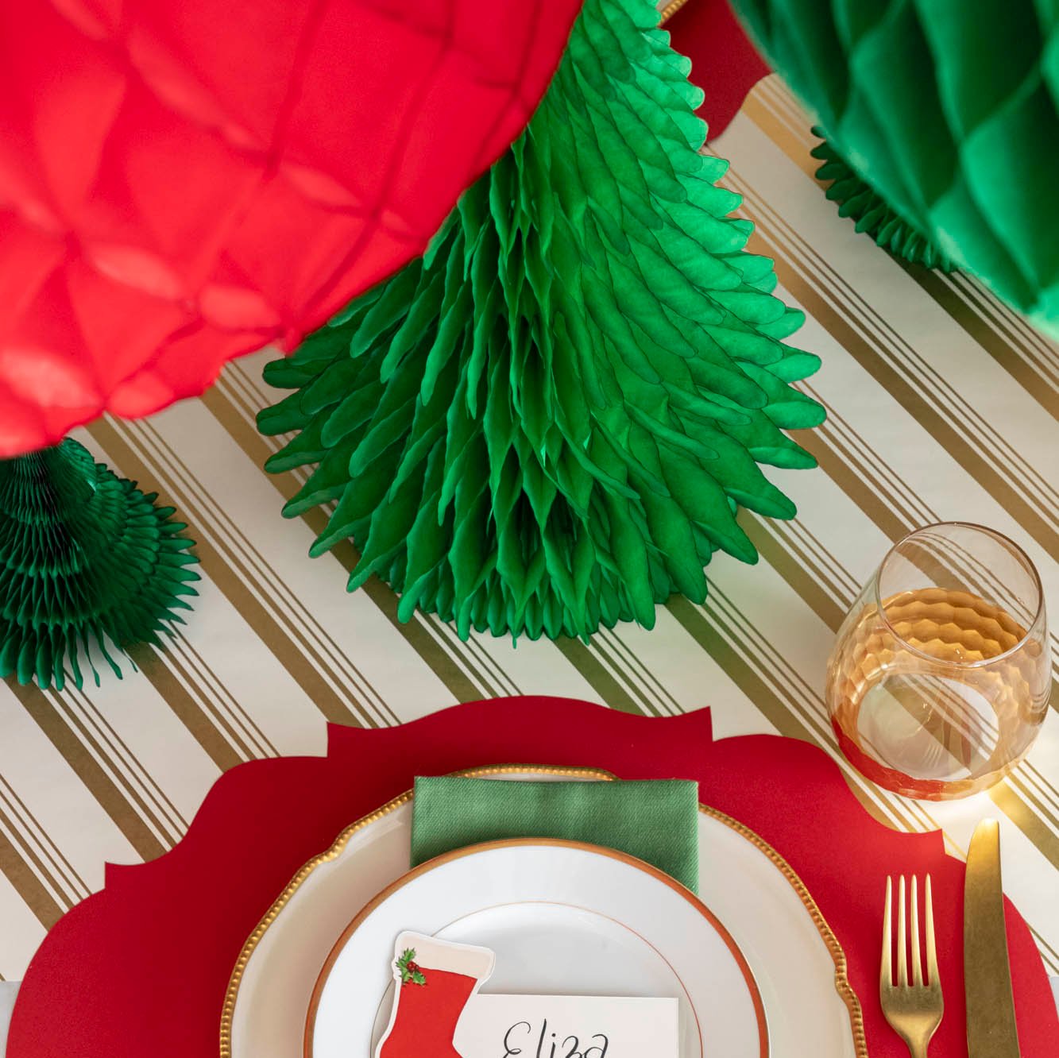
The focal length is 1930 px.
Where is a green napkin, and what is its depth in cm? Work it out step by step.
Pixel: (562, 816)
Edges: (412, 808), (698, 825)
Apparent size = √((698 - 412)² + (825 - 808)²) = 287 px
Physical size ≈ 11.1 cm
Depth = focal length · physical size / apparent size = 1930 · 11.1 / 287 = 74.6 cm
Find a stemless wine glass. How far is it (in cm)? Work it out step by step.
Pixel: (941, 664)
Edges: (908, 796), (978, 527)
Apparent size = √((978 - 908)² + (796 - 527)²) = 278 px
Physical size ≈ 11.3 cm
Depth = focal length · physical size / apparent size = 1930 · 11.3 / 278 = 78.4 cm
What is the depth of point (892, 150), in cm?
32.8
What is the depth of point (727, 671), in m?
0.83
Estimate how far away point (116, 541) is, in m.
0.80
